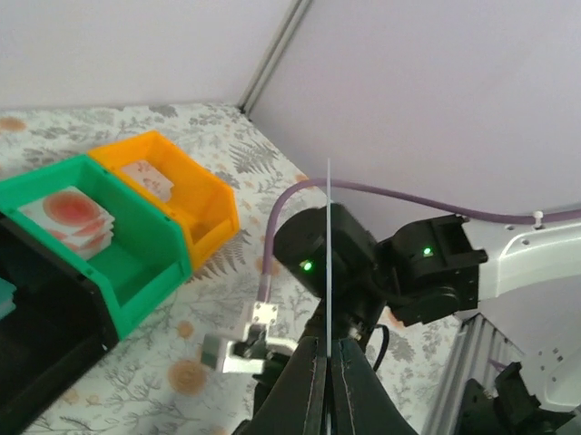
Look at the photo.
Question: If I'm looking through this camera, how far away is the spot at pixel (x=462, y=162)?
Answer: around 29.7 inches

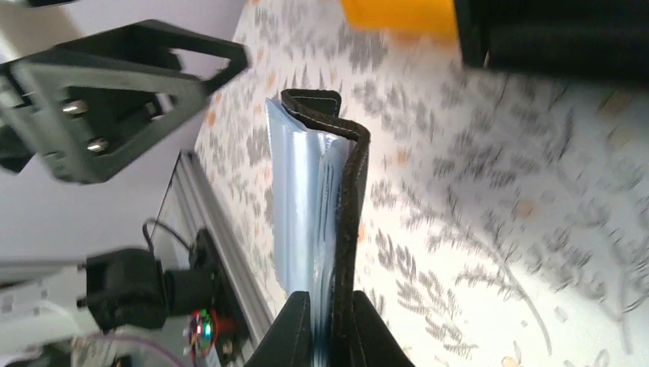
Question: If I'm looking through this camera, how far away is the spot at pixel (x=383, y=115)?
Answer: around 11.4 inches

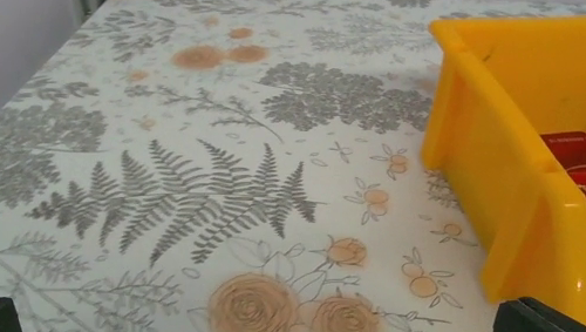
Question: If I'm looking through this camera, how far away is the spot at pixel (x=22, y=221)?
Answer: around 10.3 inches

